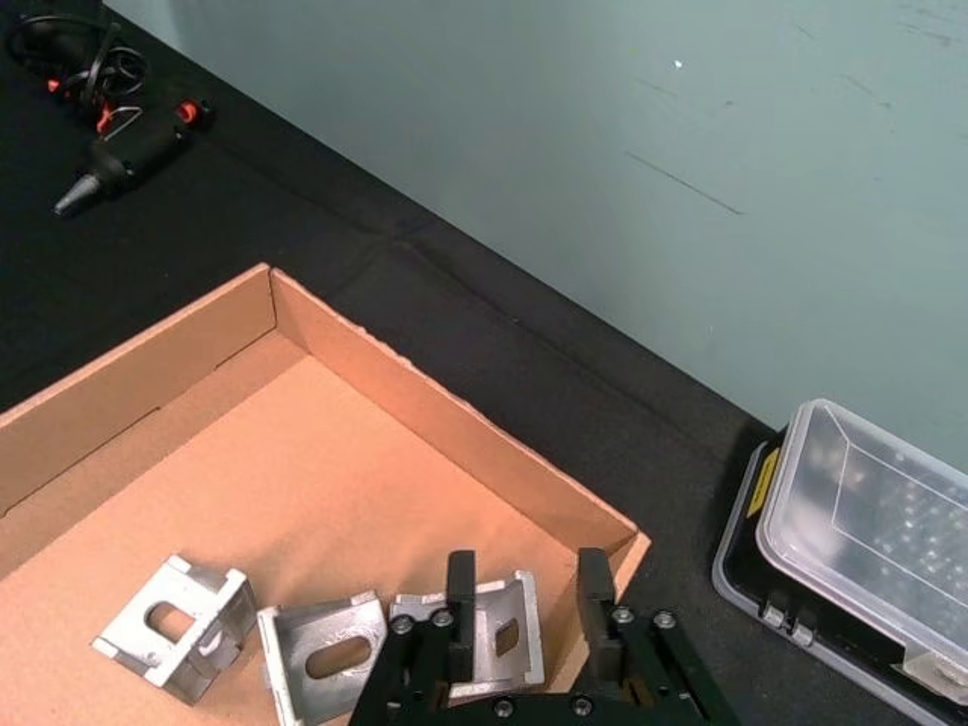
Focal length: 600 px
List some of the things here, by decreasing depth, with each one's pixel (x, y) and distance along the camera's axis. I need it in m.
- brown cardboard box: [254, 428], 0.257 m
- clear plastic case: [861, 516], 0.234 m
- silver metal bracket: [507, 642], 0.204 m
- silver metal bracket: [289, 636], 0.197 m
- silver metal bracket: [221, 608], 0.171 m

